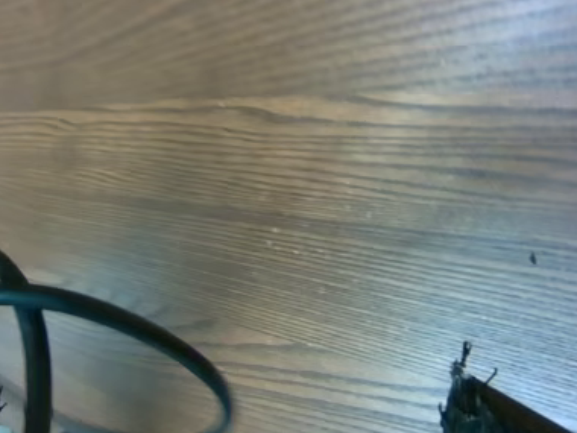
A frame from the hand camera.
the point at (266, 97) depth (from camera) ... 30.0 cm
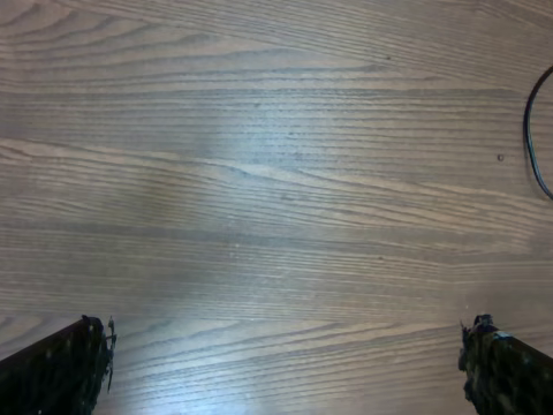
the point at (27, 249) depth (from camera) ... 35.1 cm
